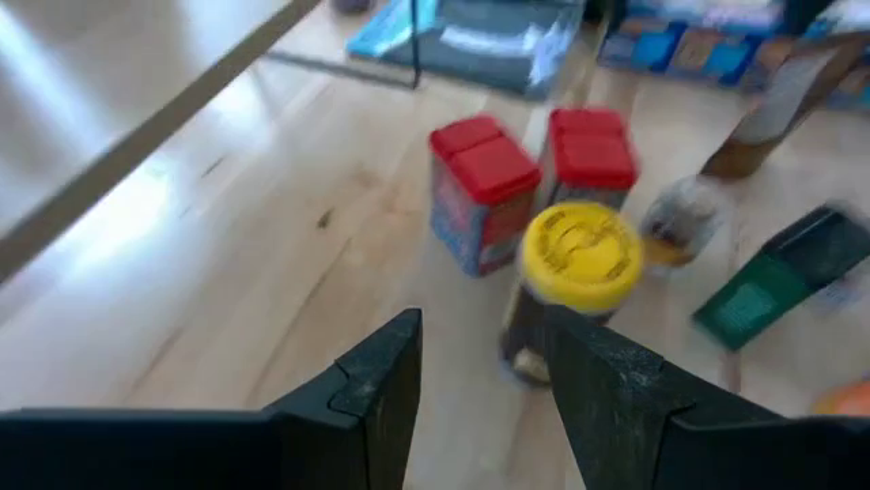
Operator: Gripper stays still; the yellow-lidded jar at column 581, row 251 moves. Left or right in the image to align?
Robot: Left
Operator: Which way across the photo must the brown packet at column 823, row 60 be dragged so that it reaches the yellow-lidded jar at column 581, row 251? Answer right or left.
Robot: Left
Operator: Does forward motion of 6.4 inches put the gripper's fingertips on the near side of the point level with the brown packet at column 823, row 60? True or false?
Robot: True
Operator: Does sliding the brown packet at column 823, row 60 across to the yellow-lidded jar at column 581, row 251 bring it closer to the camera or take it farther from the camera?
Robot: Closer
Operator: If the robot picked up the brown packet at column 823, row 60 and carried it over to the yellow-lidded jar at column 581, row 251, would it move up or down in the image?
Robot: Down
